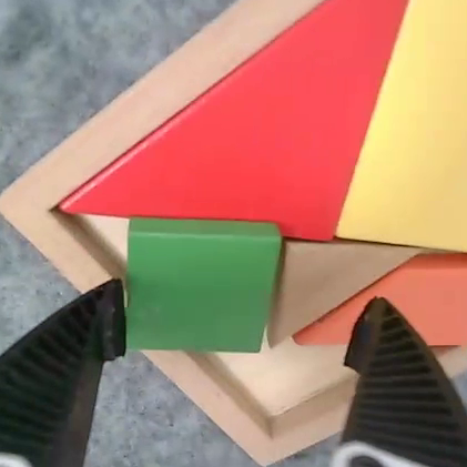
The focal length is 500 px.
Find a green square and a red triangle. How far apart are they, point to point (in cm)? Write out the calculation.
Green square: pixel (199, 283), depth ≈ 12.2 cm
Red triangle: pixel (271, 131), depth ≈ 11.3 cm
Gap in the image plane ≈ 3.9 cm
Depth gap = 12.2 − 11.3 = 0.9 cm
Distance = √(gap in the image plane² + depth gap²) = √(3.9² + 0.9²) = 4.0 cm
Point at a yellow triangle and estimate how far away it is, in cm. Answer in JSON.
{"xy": [437, 141], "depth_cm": 11.4}
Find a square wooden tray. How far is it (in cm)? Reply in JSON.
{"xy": [139, 119], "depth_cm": 11.2}
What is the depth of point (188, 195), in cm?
12.0
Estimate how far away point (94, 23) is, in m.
0.112
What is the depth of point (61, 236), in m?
0.127
